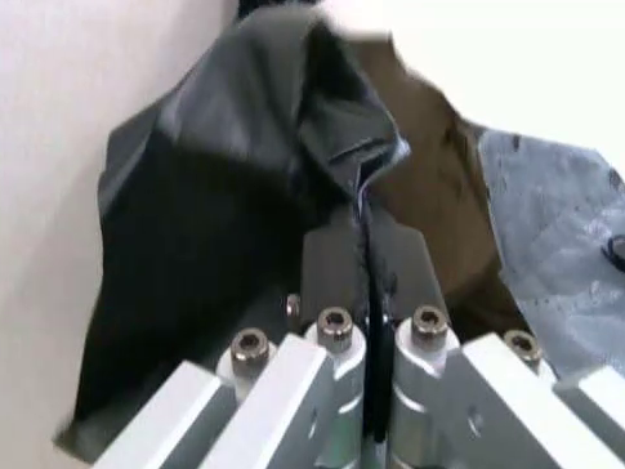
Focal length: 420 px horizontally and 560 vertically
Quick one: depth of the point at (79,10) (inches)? 13.0 in.
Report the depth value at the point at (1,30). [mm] 313 mm.
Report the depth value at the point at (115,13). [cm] 34.2 cm.
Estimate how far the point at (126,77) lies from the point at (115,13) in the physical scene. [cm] 4.1 cm.
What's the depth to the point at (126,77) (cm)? 36.4 cm.
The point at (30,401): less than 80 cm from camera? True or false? True.
